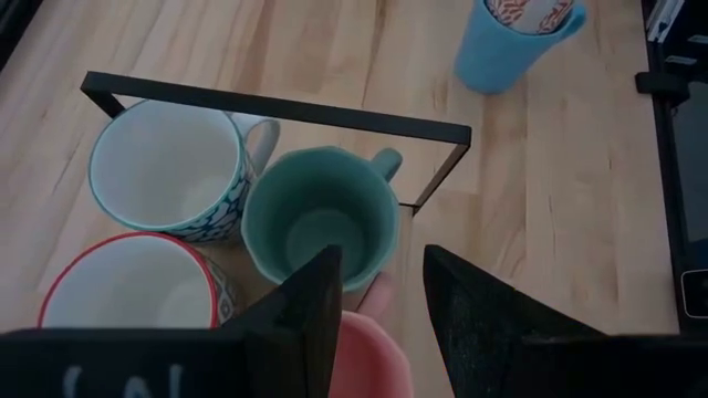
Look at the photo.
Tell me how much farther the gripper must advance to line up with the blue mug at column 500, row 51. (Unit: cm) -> approx. 28.0 cm
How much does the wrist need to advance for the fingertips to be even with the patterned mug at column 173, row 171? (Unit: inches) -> approx. 4.1 in
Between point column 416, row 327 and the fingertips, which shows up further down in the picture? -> point column 416, row 327
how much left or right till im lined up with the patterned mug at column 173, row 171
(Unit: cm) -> left 11.7 cm
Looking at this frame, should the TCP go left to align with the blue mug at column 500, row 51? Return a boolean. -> false
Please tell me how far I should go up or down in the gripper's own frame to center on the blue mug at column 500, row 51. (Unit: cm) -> up 7.6 cm
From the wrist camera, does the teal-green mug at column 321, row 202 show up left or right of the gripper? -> left
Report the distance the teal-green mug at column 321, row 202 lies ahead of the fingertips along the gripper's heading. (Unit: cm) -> approx. 17.1 cm
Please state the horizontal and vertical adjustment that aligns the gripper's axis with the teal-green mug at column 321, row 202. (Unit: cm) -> left 3.9 cm, then down 4.2 cm
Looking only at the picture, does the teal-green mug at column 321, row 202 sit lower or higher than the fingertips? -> higher
